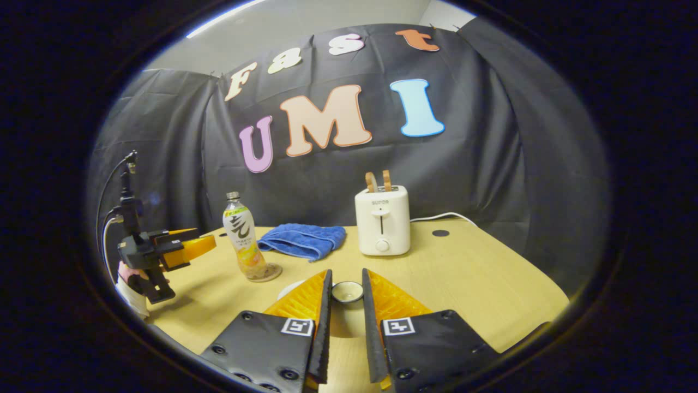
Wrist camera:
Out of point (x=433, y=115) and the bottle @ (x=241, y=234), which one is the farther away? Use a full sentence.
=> Of point (x=433, y=115) and the bottle @ (x=241, y=234), the more distant from the viewpoint is point (x=433, y=115).
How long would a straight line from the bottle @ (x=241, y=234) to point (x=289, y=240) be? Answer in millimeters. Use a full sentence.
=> Taking depth into account, the bottle @ (x=241, y=234) and point (x=289, y=240) are 196 mm apart.
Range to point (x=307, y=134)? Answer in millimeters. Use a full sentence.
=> In camera coordinates, point (x=307, y=134) has a depth of 737 mm.
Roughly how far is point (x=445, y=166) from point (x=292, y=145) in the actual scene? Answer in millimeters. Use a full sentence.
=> Between point (x=445, y=166) and point (x=292, y=145), the distance is 659 mm.
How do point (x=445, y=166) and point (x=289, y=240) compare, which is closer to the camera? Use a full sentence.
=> Between point (x=445, y=166) and point (x=289, y=240), the one more in the foreground is point (x=289, y=240).
